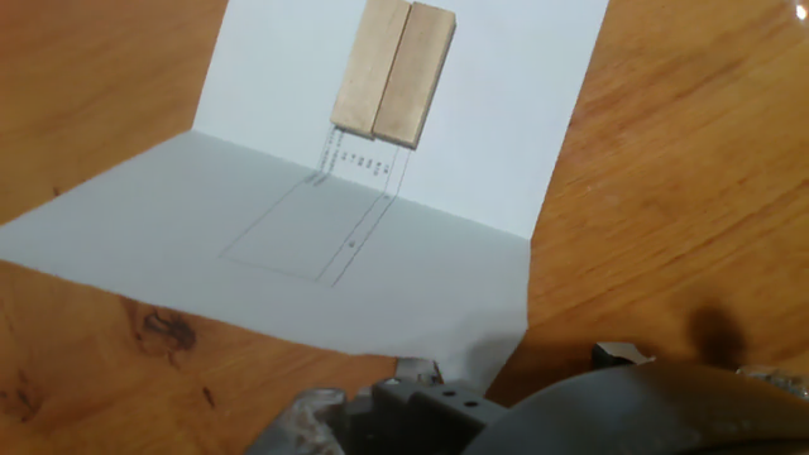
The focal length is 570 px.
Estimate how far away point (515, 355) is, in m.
0.324
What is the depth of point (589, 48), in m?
0.321
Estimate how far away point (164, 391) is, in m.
0.342
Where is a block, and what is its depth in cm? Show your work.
Location: (369, 56)
Endpoints: (349, 57), (390, 70)
Span in the image = sqrt((390 - 349)^2 + (70 - 57)^2) = 43 px
Actual span ≈ 2.4 cm
Distance = focal length * actual span / span in the image = 570 * 2.4 / 43 = 31.8 cm
